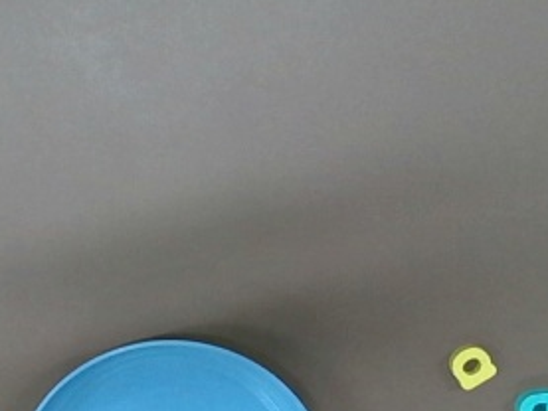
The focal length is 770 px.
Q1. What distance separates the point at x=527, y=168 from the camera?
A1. about 19.3 inches

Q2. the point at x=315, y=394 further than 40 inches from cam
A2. no

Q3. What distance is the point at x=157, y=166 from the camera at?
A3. about 18.3 inches

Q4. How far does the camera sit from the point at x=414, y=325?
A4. about 19.5 inches

